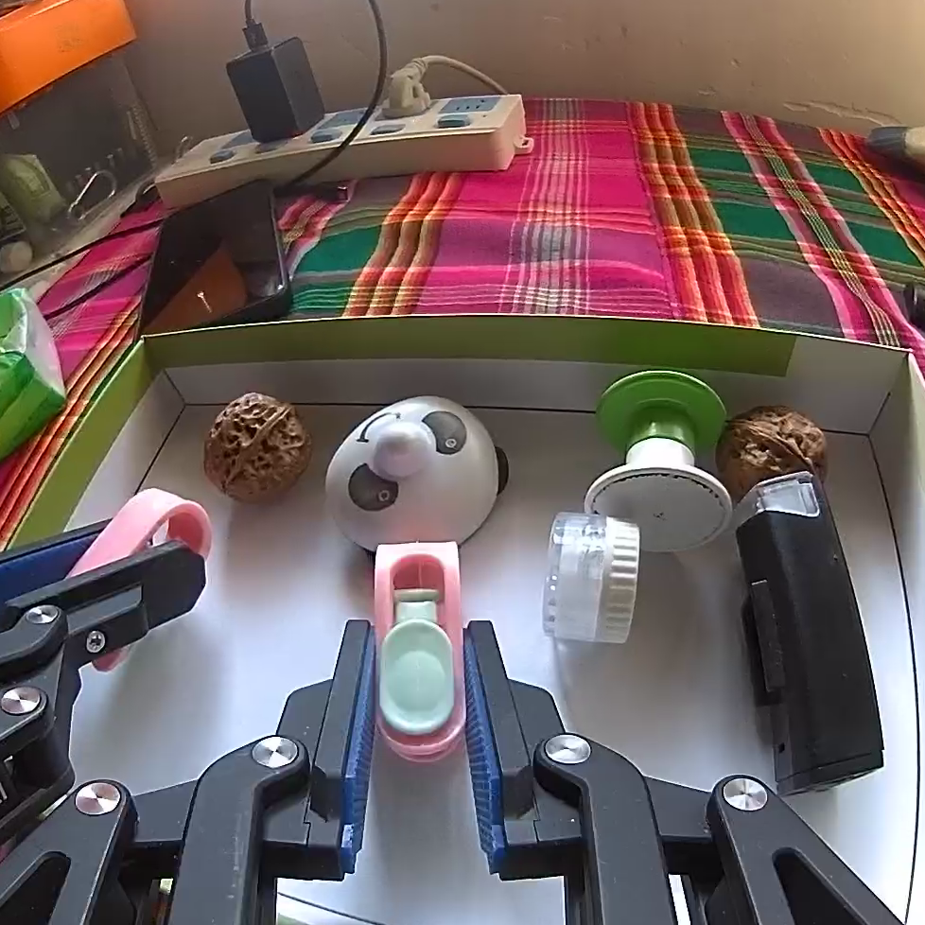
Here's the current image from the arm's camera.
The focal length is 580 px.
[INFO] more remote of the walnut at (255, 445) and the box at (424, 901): The walnut
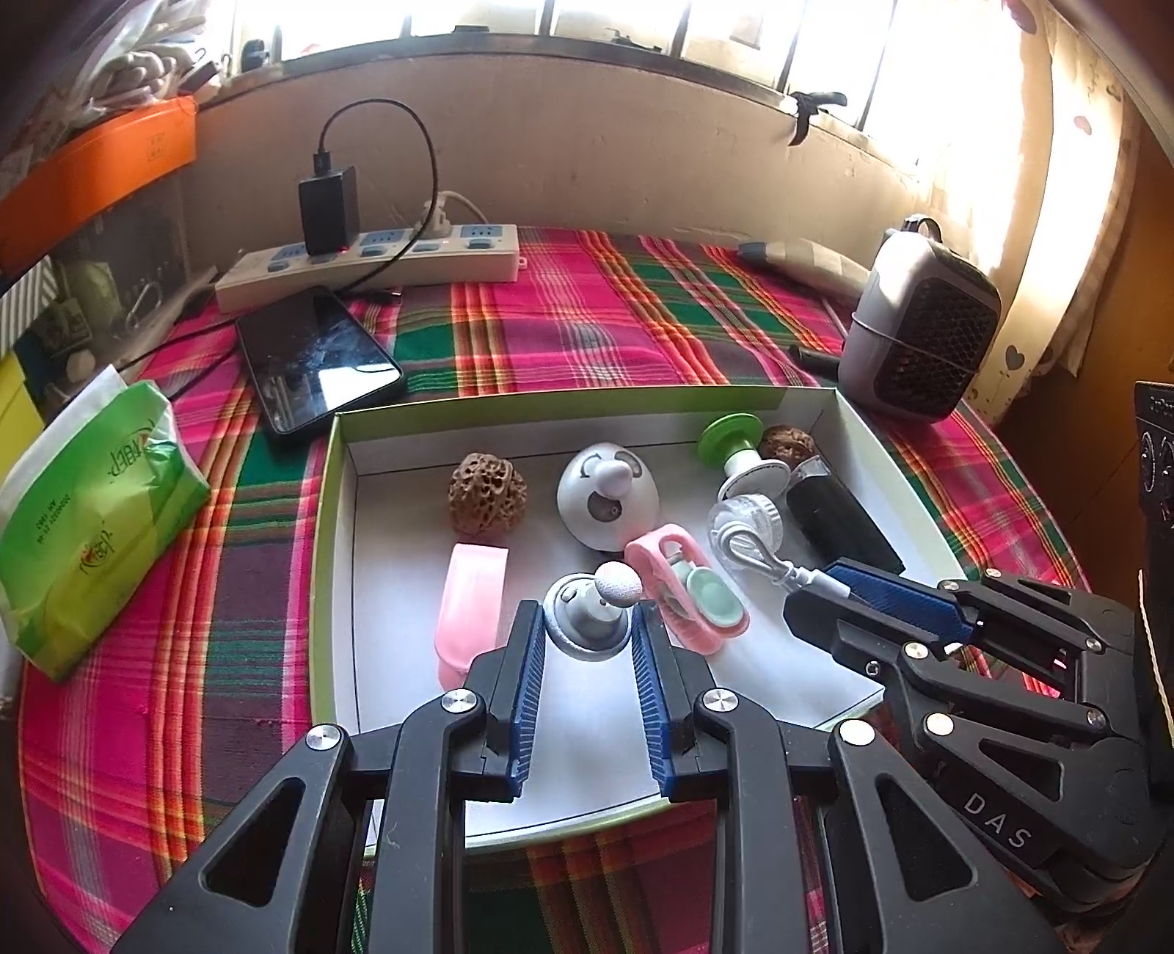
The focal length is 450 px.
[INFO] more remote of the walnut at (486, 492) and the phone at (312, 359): The phone
